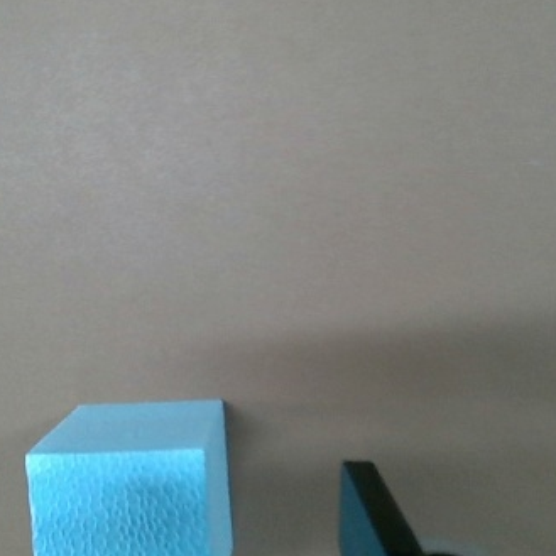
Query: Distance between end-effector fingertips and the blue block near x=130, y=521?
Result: 43 mm
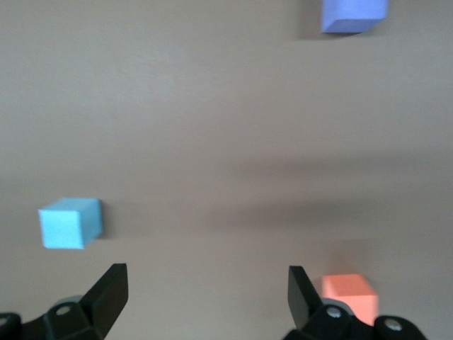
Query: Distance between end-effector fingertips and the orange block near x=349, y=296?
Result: 355 mm
